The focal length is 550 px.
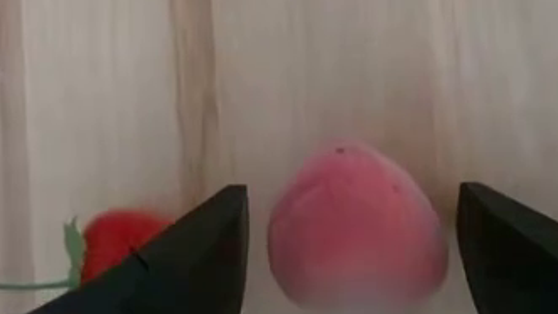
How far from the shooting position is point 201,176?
124mm

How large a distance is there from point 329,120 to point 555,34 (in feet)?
0.163

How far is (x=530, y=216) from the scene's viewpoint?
87mm

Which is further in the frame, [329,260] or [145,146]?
[145,146]

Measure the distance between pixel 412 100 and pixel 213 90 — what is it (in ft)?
0.144

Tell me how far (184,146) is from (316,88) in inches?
1.28

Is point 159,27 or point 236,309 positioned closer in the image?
point 236,309

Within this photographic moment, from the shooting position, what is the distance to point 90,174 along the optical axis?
129 millimetres

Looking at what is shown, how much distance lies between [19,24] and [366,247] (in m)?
0.099

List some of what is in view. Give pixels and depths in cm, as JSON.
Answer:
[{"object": "pink fruit", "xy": [358, 227], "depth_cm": 9.6}]

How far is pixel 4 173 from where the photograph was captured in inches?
5.27

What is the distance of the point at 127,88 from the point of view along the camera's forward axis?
0.127 metres

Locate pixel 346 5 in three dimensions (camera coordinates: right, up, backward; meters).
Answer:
(0.015, 0.033, -0.116)

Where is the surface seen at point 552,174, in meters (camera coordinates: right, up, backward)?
(0.055, -0.004, -0.109)

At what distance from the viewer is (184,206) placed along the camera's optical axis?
0.409 feet

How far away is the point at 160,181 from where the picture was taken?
4.95 inches

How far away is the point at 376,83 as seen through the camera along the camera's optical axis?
0.115m

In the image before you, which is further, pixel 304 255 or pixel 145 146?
pixel 145 146
